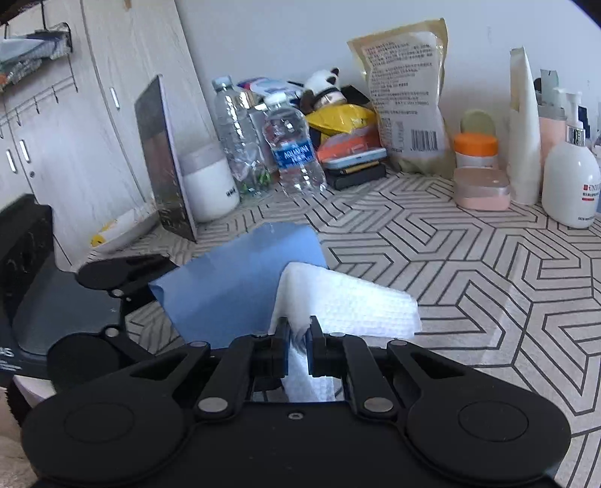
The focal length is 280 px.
The camera is separated from pixel <494, 326> by 6in.
Along the optical axis, pixel <387, 179> is offset behind the blue container at pixel <233, 285> by 9in.
The distance of pixel <512, 138> from the white cloth at pixel <346, 300> is about 11in.
The range from the camera to the dark board at pixel <162, 158> is 14in.
The z-distance from the camera to the white cloth at pixel <346, 300> is 6in.
The straight-line distance between the dark board at pixel <162, 158> and pixel <494, 326> is 17in.
The range offset of pixel <126, 160> beyond pixel <512, 138> is 24in.
